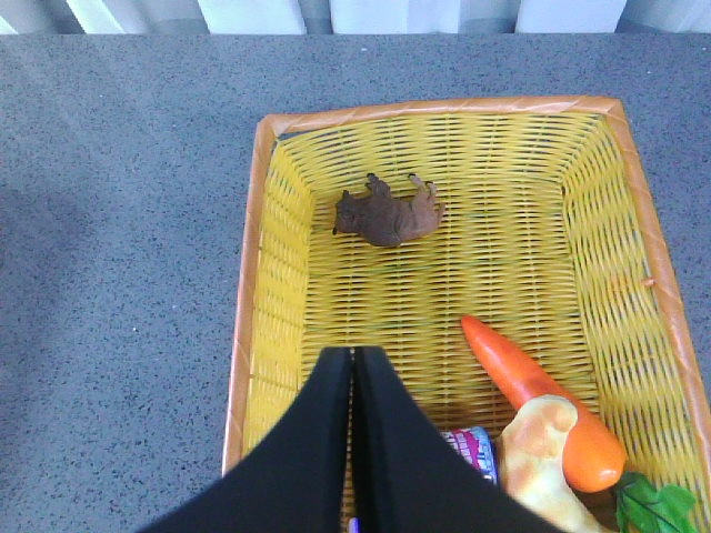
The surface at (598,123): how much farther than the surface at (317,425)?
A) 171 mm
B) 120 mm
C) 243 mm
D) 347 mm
D)
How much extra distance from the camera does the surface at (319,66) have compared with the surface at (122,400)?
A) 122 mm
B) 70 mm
A)
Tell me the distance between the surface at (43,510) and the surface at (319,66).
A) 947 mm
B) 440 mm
B)
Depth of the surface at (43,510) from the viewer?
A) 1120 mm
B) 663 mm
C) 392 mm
C)
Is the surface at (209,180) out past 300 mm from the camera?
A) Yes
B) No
A)
